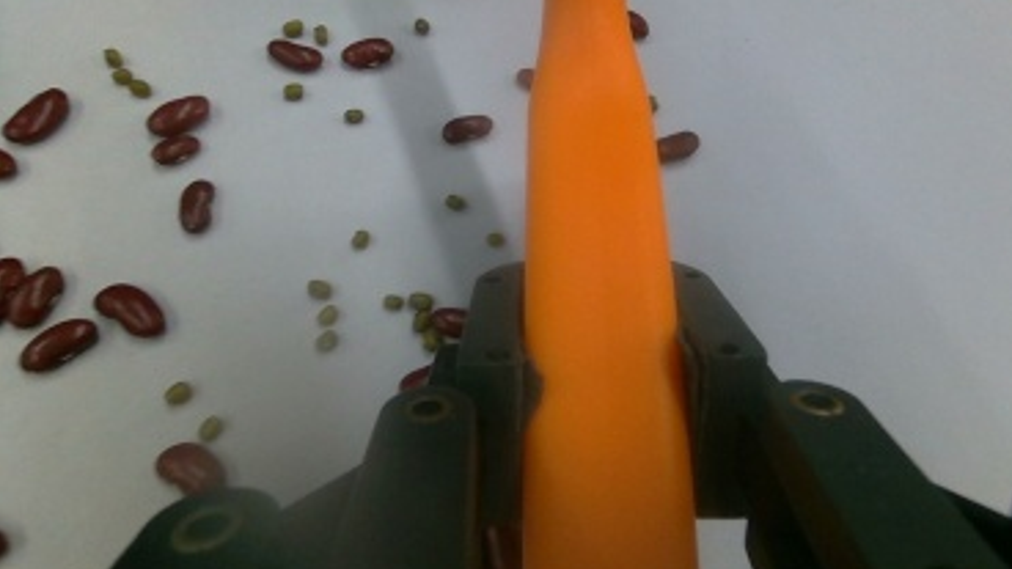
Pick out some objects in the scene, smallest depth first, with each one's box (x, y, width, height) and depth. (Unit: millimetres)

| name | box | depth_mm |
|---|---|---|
| red kidney bean | [154, 443, 72, 52] | 123 |
| red kidney bean | [19, 319, 80, 55] | 127 |
| red kidney bean | [6, 267, 60, 60] | 131 |
| red kidney bean | [94, 283, 71, 55] | 133 |
| red kidney bean | [429, 308, 39, 30] | 146 |
| red kidney bean | [179, 179, 35, 55] | 147 |
| red kidney bean | [3, 88, 69, 58] | 149 |
| red kidney bean | [151, 135, 50, 30] | 151 |
| red kidney bean | [146, 96, 66, 41] | 154 |
| red kidney bean | [267, 38, 55, 33] | 168 |
| red kidney bean | [443, 115, 52, 31] | 169 |
| red kidney bean | [341, 38, 52, 31] | 173 |
| red kidney bean | [657, 132, 44, 33] | 183 |

